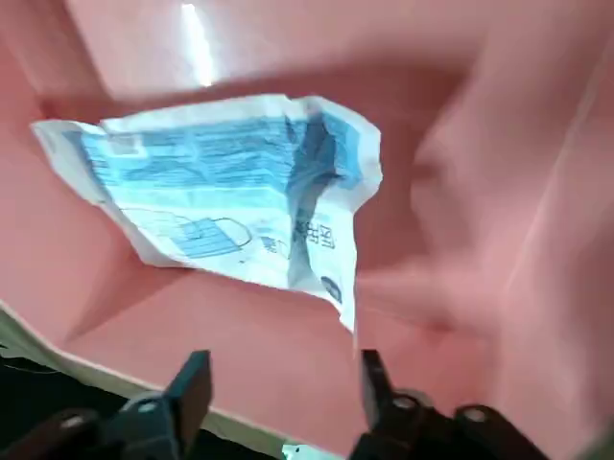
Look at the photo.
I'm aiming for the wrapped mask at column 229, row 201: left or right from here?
Left.
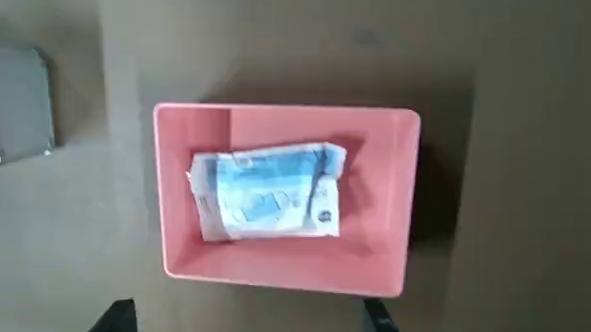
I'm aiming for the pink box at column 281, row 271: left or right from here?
Right.
